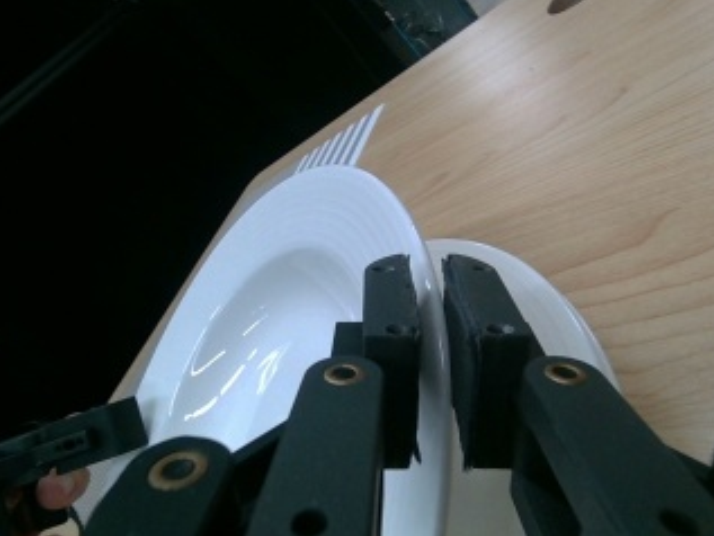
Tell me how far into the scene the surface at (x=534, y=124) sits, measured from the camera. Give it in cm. 28.3 centimetres
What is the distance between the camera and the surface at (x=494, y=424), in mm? 76 millimetres
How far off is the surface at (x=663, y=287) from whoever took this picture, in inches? 6.4 inches
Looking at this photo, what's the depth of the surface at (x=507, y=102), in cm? 32.6 centimetres
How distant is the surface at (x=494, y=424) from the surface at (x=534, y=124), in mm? 249 millimetres
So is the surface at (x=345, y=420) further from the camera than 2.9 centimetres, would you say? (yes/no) yes
